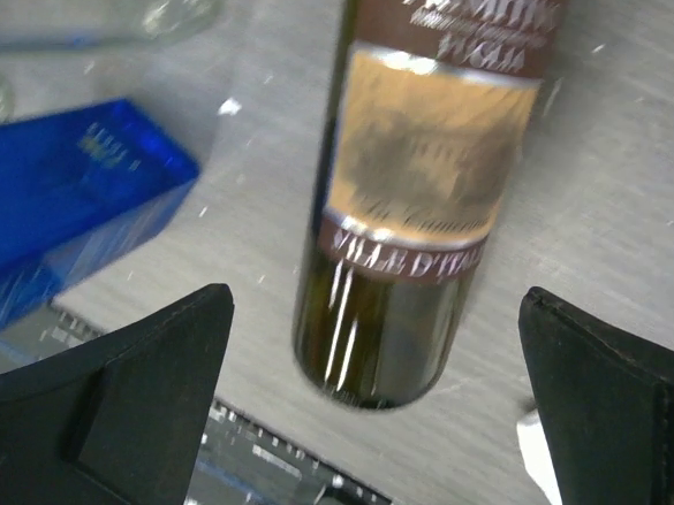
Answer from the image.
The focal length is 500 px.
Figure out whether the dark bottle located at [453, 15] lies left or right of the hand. Right.
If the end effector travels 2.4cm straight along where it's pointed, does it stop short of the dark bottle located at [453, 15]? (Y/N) Y.
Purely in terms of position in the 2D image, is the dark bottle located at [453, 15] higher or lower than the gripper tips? Higher.
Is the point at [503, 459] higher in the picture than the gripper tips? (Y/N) N.
